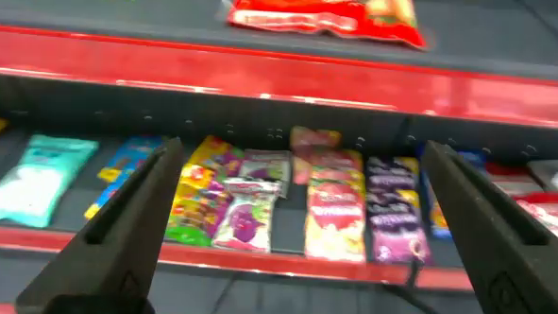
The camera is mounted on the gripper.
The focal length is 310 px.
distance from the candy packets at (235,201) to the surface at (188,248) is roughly 12.2 centimeters
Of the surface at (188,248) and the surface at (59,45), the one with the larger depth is the surface at (188,248).
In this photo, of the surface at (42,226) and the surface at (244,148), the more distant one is the surface at (244,148).
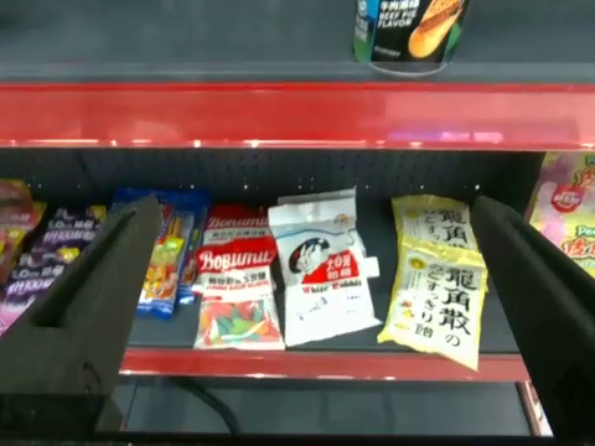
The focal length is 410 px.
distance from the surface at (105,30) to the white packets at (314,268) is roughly 41.3 centimeters
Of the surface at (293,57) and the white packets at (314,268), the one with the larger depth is the white packets at (314,268).
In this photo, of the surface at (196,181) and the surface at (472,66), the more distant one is the surface at (196,181).
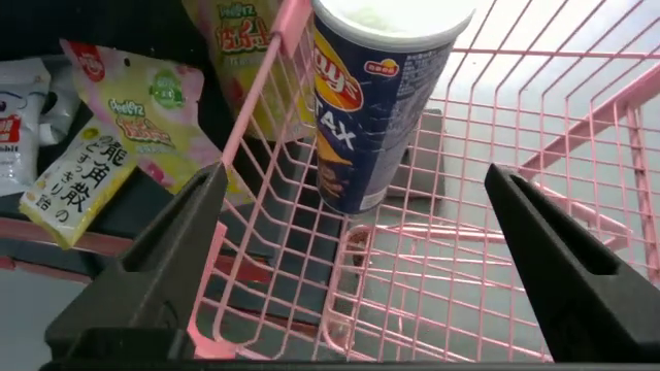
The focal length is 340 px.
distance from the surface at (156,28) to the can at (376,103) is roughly 47.6 centimeters
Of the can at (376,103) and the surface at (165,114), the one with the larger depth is the surface at (165,114).
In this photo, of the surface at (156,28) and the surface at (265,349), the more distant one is the surface at (265,349).
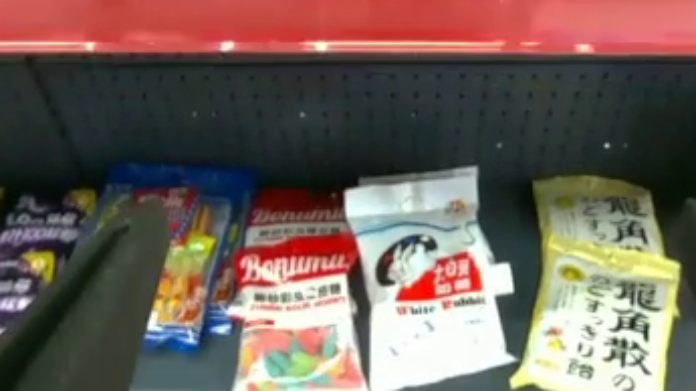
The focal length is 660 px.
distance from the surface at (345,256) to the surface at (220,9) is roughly 38.0 centimeters
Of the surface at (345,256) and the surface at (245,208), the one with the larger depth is the surface at (245,208).
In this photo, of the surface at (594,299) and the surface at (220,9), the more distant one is the surface at (594,299).
